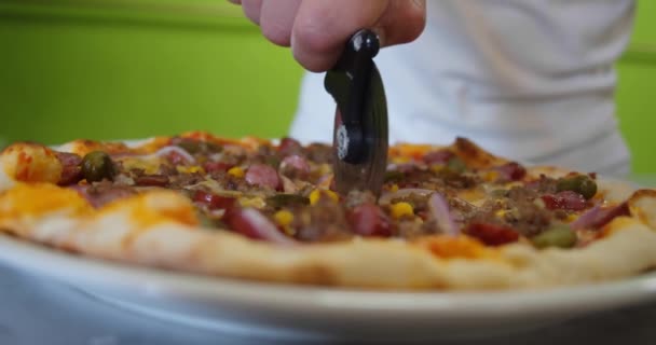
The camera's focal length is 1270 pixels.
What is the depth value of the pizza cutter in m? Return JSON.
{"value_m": 0.691}
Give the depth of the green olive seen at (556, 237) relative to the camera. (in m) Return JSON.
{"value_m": 0.612}
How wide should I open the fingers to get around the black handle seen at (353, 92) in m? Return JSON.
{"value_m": 0.022}
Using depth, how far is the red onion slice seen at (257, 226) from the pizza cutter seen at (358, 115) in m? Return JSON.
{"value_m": 0.137}
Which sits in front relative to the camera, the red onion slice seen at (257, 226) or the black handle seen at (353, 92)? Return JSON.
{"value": "red onion slice"}
